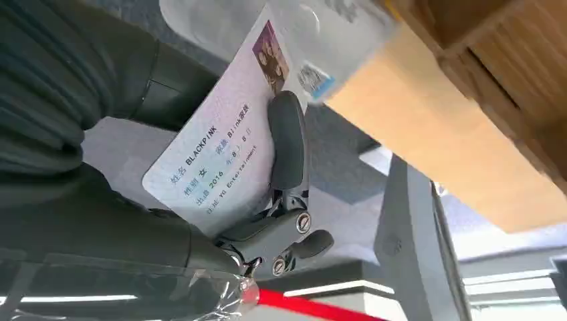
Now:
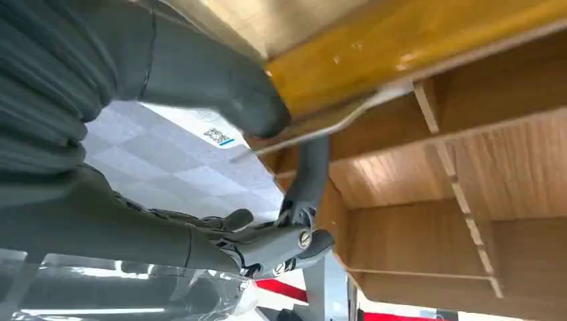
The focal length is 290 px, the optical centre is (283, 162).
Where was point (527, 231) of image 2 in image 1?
out of view
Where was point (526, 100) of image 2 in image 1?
out of view
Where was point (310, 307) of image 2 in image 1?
out of view
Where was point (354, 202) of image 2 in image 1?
[541, 114]
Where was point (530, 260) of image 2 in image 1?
out of view
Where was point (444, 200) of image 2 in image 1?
out of view
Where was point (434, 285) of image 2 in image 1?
out of view
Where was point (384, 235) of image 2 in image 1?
out of view
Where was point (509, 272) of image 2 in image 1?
out of view
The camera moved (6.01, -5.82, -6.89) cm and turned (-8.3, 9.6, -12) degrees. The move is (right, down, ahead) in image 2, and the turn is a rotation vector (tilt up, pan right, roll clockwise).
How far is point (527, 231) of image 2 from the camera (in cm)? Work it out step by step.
Same point in image 1: out of view, so can't triangulate
Depth by eye: about 18.8 cm
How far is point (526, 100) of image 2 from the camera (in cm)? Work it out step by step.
Same point in image 1: out of view, so can't triangulate
Depth by eye: about 11.2 cm
